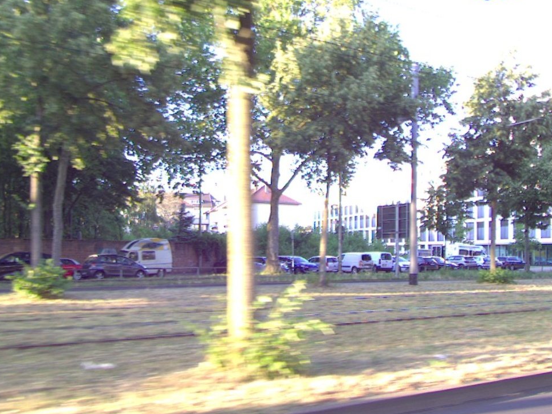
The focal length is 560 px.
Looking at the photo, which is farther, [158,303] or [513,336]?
[158,303]

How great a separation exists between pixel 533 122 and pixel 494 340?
18221 mm

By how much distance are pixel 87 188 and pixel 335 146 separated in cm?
2199

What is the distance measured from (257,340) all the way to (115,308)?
746 centimetres

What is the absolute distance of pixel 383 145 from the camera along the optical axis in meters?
20.9

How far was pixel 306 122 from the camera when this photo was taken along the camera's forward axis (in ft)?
66.0

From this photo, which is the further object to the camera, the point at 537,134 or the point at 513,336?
the point at 537,134

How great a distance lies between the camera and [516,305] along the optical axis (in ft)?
48.3

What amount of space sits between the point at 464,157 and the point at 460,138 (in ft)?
5.45

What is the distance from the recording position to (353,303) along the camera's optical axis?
14336mm

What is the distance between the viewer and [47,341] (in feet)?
25.8

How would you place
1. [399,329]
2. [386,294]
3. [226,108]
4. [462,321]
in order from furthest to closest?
[386,294]
[462,321]
[399,329]
[226,108]

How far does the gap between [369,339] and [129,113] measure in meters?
9.45

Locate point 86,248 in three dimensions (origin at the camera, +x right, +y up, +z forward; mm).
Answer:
(-13419, -2832, 38900)

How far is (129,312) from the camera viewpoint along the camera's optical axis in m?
11.6

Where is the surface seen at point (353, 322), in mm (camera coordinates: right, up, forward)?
(1448, -2116, 10744)

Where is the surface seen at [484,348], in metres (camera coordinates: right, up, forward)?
(2.76, -1.82, 7.64)

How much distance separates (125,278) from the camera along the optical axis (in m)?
25.2

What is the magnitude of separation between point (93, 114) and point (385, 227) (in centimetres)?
2444

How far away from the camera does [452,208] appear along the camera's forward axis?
39.2 m

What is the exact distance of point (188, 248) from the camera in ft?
148

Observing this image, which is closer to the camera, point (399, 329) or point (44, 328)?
point (44, 328)

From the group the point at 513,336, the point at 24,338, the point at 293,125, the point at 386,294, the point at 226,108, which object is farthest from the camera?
the point at 293,125
